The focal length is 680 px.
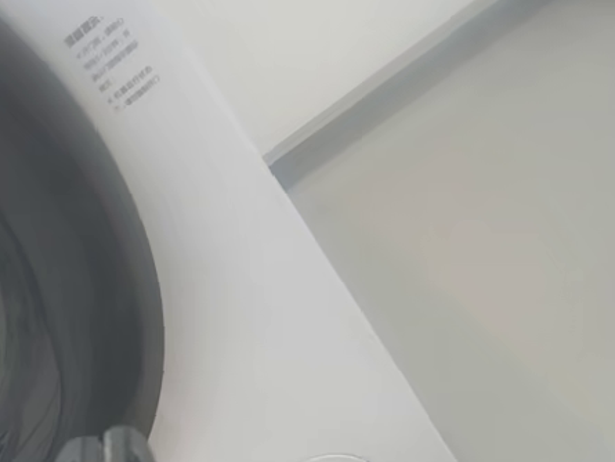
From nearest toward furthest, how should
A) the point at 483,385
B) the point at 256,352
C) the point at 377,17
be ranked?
the point at 256,352
the point at 483,385
the point at 377,17

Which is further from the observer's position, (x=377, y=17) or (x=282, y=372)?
(x=377, y=17)

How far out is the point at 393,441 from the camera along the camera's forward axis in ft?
1.801

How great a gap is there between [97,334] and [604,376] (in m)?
0.413

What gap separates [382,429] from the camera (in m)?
0.539

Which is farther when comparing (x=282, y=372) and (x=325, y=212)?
(x=325, y=212)

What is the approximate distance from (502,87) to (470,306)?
0.998 feet

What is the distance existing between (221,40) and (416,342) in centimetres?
44.6

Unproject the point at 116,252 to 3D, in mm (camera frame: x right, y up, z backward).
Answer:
(-94, -8, -345)

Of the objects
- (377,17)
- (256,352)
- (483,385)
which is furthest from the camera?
(377,17)

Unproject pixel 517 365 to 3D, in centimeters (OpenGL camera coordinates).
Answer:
(17.7, -11.9, -65.6)

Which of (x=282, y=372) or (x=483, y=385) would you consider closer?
(x=282, y=372)

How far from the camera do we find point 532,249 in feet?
2.408

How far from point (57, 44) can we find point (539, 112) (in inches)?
24.83

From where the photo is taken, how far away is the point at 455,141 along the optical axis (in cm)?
92.6

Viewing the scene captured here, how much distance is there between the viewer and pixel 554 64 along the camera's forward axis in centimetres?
89.2

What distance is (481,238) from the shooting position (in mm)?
791

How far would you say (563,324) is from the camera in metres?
0.659

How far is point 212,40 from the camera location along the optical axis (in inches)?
36.46

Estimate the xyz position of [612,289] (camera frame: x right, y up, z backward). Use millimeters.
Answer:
(239, -53, -648)

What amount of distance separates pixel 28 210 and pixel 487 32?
2.655 feet

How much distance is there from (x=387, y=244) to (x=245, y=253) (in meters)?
0.485

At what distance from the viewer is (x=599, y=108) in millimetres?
800
